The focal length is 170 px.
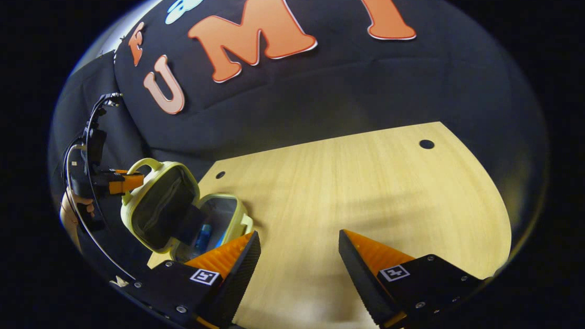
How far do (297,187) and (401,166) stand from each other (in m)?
0.309

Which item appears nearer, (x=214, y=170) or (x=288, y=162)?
(x=288, y=162)

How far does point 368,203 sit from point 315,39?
0.499 meters

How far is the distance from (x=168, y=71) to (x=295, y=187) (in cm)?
70.6

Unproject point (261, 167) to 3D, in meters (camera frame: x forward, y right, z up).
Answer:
(0.652, -0.122, -0.015)

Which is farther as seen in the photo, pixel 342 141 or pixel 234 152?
pixel 234 152

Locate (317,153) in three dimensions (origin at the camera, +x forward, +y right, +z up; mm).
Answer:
(584, 89, 42)

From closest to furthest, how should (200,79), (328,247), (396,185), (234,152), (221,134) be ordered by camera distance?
(328,247), (396,185), (200,79), (221,134), (234,152)

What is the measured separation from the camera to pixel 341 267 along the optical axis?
258 mm

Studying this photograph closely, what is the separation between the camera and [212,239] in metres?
0.431

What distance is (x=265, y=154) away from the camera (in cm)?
72.0

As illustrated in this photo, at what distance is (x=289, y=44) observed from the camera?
0.356m

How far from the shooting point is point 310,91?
0.470 meters

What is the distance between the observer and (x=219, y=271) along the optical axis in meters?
0.080

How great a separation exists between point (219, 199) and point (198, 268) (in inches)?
18.52

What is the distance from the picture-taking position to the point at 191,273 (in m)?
0.065

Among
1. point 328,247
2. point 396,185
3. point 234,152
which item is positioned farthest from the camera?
point 234,152

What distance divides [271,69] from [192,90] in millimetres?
324

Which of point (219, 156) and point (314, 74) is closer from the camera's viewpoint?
point (314, 74)

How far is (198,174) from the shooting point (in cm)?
89.7

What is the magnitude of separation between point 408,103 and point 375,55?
207 mm

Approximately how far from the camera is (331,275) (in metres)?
0.252

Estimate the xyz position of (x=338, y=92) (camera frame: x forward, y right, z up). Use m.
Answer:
(0.455, 0.140, 0.247)
